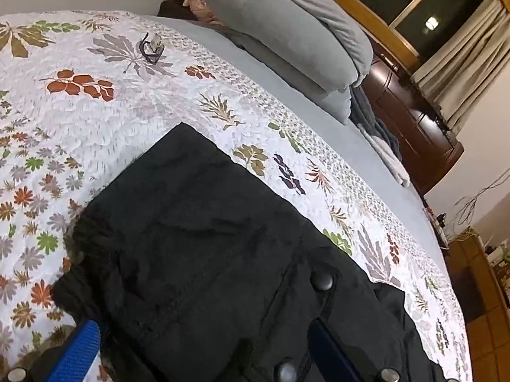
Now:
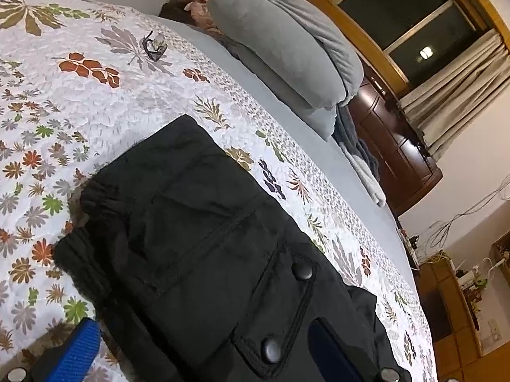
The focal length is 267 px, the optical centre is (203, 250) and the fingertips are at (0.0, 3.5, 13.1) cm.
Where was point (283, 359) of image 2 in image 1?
[300, 381]
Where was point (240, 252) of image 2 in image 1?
[250, 272]
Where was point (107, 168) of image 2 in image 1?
[101, 195]
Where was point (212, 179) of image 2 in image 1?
[215, 194]
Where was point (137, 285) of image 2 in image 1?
[134, 327]
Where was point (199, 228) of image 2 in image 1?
[202, 253]
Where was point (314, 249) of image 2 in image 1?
[334, 252]
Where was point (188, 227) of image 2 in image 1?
[188, 254]
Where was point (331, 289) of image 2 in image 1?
[355, 295]
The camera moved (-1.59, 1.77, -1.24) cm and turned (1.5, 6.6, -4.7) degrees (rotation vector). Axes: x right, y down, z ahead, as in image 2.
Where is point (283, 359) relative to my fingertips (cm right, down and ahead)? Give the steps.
Same point in image 1: (300, 381)
Lens distortion: too large to triangulate
Depth by eye ≈ 15.8 cm
Right of the camera ≈ 5.2 cm
Down from the camera ≈ 7.1 cm
From the fingertips = (right, down, depth) − fingertips = (5.2, 7.1, 15.8) − (0.0, 3.5, 13.1) = (5.2, 3.6, 2.7) cm
If I closed now, would that point be between the fingertips? no
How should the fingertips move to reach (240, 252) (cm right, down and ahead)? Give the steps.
Same point in image 1: (250, 272)
Lens distortion: small
Without the rotation = (250, 272) rotated by (-1.5, -6.6, 4.7) degrees = (217, 281)
Disparity in y = 281 − 252 = 29 px
Pixels from centre = 281 − 250 = 31 px
Depth = (focal length × move down − pixels from centre × move ahead) / disparity = (267 × 1.77 − 31 × (-1.24)) / 29 = (472.59 − (-38.44)) / 29 = 511.03 / 29 = 17.6 cm
Right of the camera = (x − centre x) × depth / focal length = (240 − 203) × 17.6 / 267 = 2.4 cm
Down from the camera = (y − centre y) × depth / focal length = (252 − 250) × 17.6 / 267 = 0.1 cm
From the fingertips = (right, down, depth) − fingertips = (2.4, 0.1, 17.6) − (0.0, 3.5, 13.1) = (2.4, -3.4, 4.5) cm
If I closed now, would that point be between the fingertips? no
